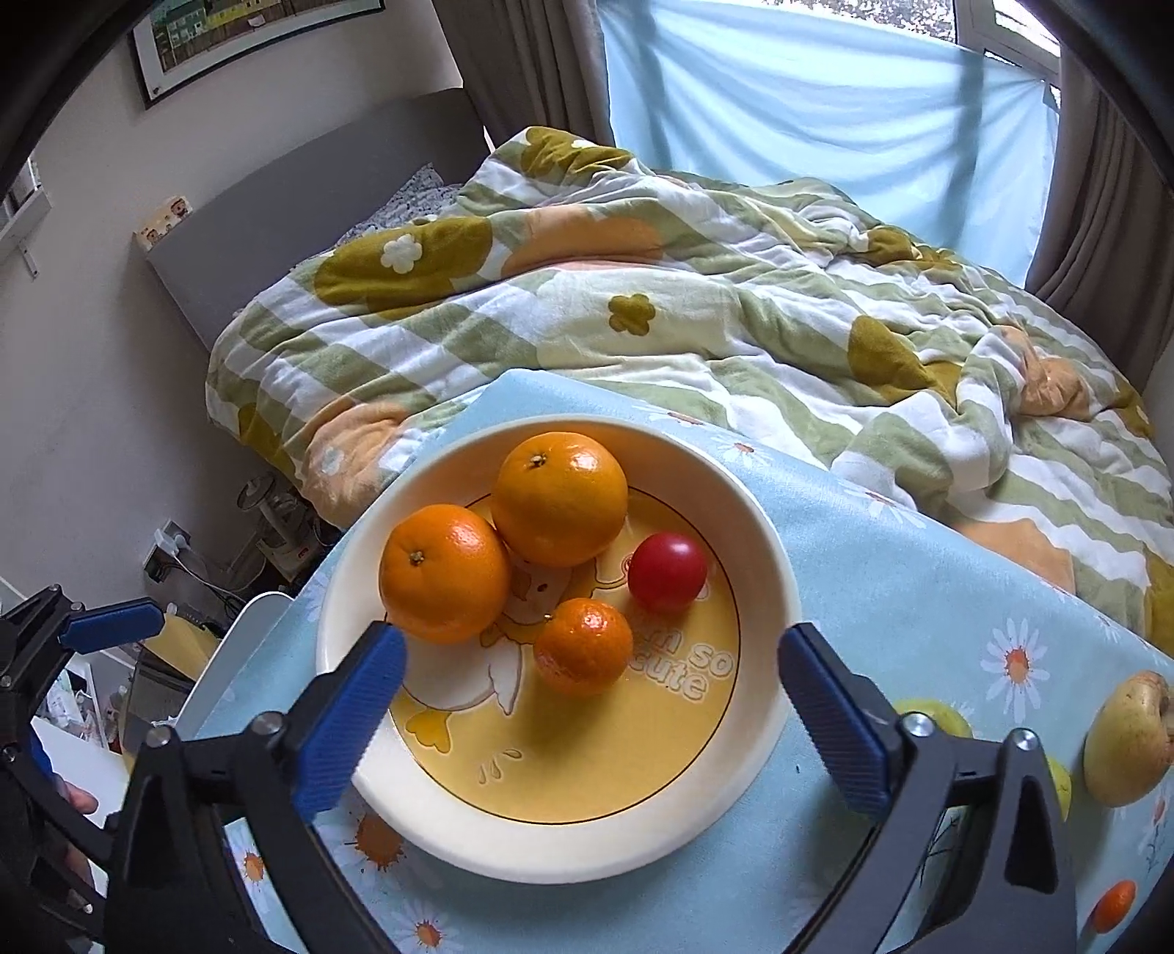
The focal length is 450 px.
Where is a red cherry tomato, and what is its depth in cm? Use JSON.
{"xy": [667, 572], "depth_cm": 16.9}
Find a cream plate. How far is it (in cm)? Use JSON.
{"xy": [767, 566], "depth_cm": 16.2}
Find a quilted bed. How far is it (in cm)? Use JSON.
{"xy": [660, 315], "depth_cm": 56.0}
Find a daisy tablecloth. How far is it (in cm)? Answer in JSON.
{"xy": [918, 586], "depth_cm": 17.3}
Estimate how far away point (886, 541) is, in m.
0.190
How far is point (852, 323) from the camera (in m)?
0.478
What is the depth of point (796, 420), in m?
0.457
